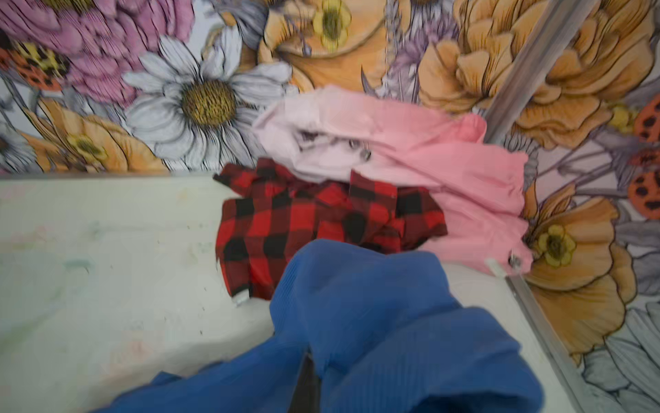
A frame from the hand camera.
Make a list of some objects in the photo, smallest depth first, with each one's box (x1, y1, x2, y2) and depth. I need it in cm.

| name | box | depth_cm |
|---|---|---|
| red black plaid shirt | [214, 158, 447, 299] | 34.2 |
| pink white jacket | [253, 87, 532, 274] | 34.8 |

